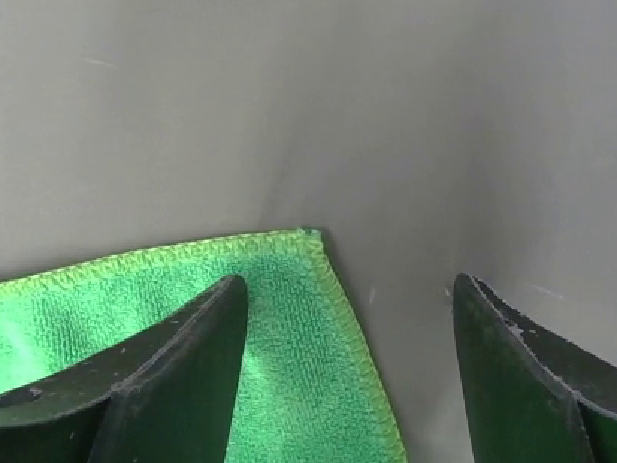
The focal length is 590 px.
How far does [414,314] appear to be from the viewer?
0.495ft

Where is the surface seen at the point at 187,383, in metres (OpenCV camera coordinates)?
(-0.020, 0.025, 0.099)

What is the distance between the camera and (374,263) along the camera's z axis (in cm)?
15.0

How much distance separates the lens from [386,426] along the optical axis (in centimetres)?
15.8

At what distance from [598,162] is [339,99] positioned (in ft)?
0.213

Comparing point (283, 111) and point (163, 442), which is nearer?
point (163, 442)

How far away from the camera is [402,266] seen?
0.488 feet

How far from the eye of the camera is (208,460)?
11.4cm

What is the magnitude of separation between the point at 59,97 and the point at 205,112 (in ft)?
0.127

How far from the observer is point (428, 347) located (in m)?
0.152

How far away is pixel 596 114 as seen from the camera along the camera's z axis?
13.4 centimetres

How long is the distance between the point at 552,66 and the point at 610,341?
0.071 m

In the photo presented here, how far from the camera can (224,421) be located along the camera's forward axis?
12.7cm

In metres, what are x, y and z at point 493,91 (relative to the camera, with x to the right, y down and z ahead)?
(0.045, -0.034, 0.137)

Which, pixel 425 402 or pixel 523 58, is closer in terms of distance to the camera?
pixel 523 58

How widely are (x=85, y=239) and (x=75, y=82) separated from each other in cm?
4.1

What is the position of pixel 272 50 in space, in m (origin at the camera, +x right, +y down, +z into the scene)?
(-0.009, -0.045, 0.143)

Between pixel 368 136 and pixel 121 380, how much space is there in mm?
84

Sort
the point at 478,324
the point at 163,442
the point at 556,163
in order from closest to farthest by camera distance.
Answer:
the point at 163,442 → the point at 478,324 → the point at 556,163

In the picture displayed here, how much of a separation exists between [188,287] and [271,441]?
4.8cm

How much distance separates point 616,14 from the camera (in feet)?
0.422

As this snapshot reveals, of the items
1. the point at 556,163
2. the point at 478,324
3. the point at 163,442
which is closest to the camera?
the point at 163,442
